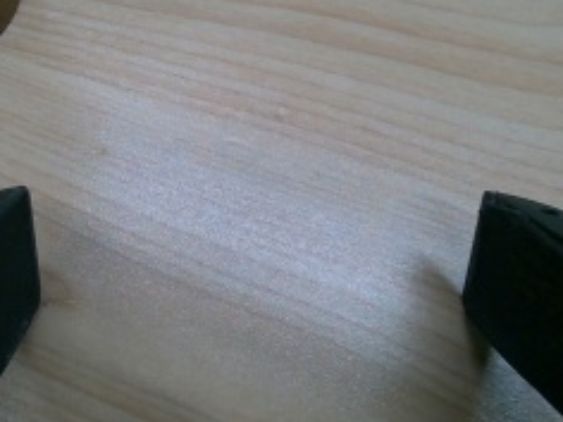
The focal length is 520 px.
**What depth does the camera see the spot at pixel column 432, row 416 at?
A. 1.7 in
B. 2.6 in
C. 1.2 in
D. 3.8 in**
D.

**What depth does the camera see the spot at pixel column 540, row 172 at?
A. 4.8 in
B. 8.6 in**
A.

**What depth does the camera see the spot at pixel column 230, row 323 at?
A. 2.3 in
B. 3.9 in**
B.

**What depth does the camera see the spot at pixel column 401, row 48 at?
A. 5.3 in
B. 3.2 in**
A.

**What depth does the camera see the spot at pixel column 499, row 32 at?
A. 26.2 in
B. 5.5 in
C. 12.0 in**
B.

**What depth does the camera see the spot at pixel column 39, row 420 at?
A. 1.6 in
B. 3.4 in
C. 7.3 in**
B.

